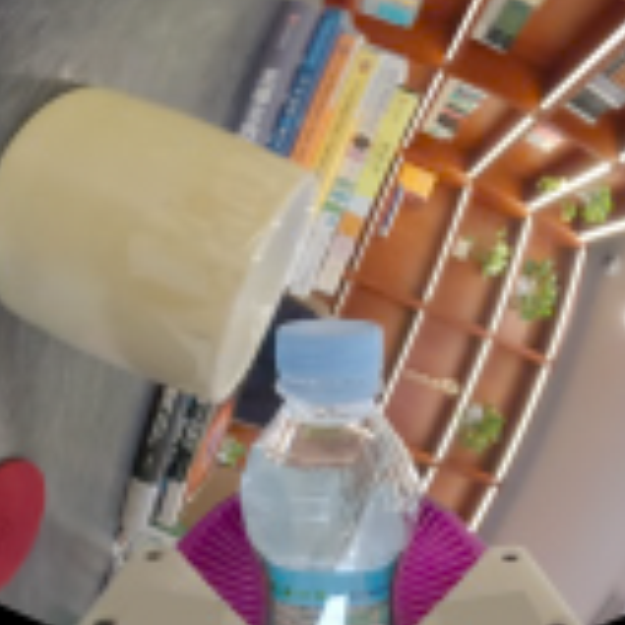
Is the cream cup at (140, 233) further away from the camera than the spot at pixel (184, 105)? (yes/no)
No.
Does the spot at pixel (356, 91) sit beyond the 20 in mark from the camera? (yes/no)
No.
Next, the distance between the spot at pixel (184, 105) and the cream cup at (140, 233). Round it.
5 in.
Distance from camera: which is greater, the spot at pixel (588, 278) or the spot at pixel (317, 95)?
The spot at pixel (588, 278).
